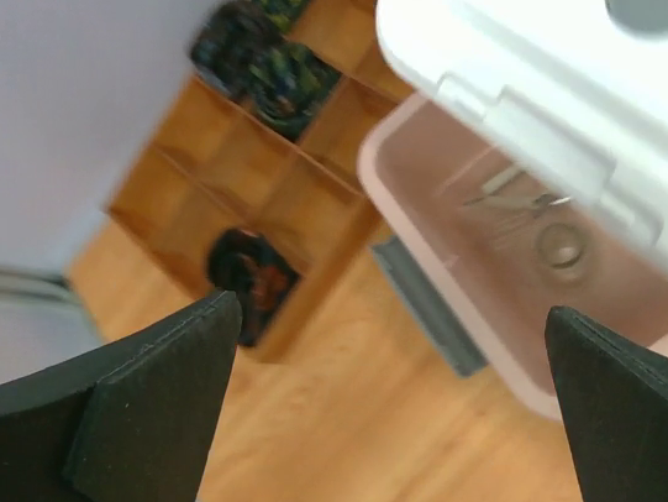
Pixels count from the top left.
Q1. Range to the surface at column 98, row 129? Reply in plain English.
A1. Seen from the camera, the surface at column 98, row 129 lies at a depth of 596 millimeters.

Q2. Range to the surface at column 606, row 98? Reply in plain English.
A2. Seen from the camera, the surface at column 606, row 98 lies at a depth of 188 millimeters.

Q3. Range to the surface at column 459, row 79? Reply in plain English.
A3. Seen from the camera, the surface at column 459, row 79 lies at a depth of 221 millimeters.

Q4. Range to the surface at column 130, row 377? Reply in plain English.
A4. Seen from the camera, the surface at column 130, row 377 lies at a depth of 94 millimeters.

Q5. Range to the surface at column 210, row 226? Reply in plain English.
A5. Seen from the camera, the surface at column 210, row 226 lies at a depth of 577 millimeters.

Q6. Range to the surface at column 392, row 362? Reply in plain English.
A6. Seen from the camera, the surface at column 392, row 362 lies at a depth of 463 millimeters.

